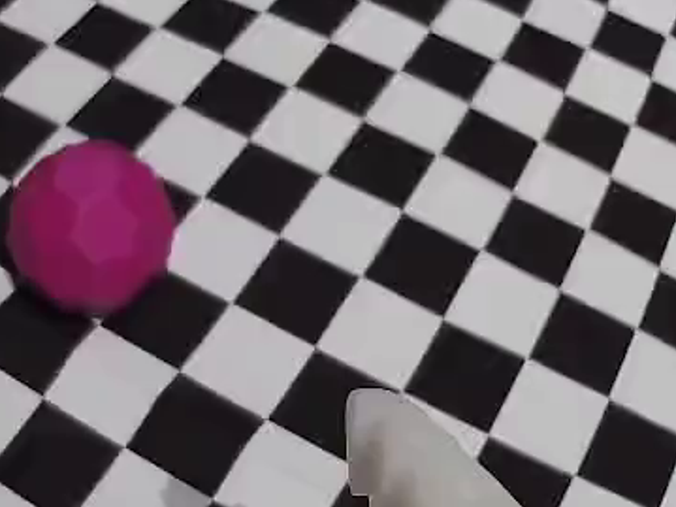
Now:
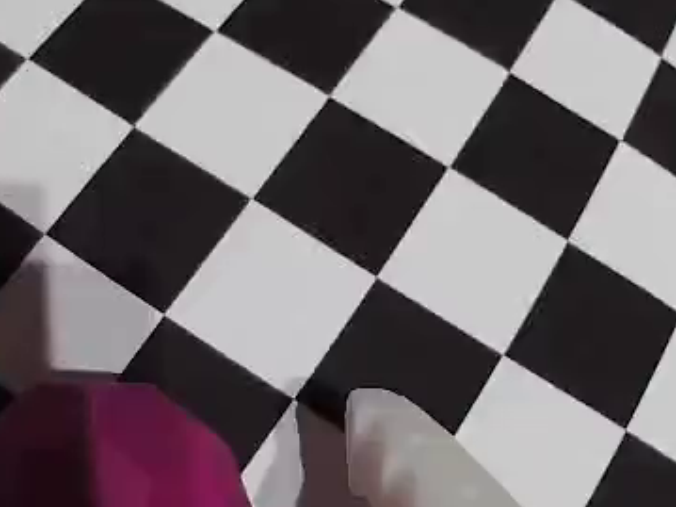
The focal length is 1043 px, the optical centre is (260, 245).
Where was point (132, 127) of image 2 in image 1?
[112, 75]
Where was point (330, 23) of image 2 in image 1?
[224, 23]
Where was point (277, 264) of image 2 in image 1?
[193, 135]
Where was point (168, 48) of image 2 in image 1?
[132, 38]
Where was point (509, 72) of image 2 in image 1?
[329, 42]
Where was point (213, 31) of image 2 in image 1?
[157, 29]
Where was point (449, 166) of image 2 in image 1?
[291, 87]
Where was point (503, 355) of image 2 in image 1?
[323, 174]
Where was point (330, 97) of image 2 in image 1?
[223, 58]
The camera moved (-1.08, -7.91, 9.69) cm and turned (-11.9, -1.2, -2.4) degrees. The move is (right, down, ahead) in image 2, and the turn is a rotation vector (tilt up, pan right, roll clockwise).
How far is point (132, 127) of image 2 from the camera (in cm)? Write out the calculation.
Match in image 1: (112, 75)
Lens distortion: small
Corrected for the turn = (112, 75) rotated by (11.9, 1.2, 2.4) degrees = (139, -164)
Parallax in y = -164 - 127 = -291 px
Pixels from centre = -164 - 245 = -409 px
Depth = (focal length × move down - pixels from centre × move ahead) / parallax = (1043 × (-7.91) - (-409) × 9.69) / (-291) = (-8250.13 - (-3963.21)) / (-291) = -4286.92 / (-291) = 14.7 cm
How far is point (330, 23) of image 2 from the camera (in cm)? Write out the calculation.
Match in image 1: (224, 23)
Lens distortion: small
Corrected for the turn = (224, 23) rotated by (11.9, 1.2, 2.4) degrees = (259, -218)
Parallax in y = -218 - 23 = -241 px
Pixels from centre = -218 - 245 = -463 px
Depth = (focal length × move down - pixels from centre × move ahead) / parallax = (1043 × (-7.91) - (-463) × 9.69) / (-241) = (-8250.13 - (-4486.47)) / (-241) = -3763.66 / (-241) = 15.6 cm
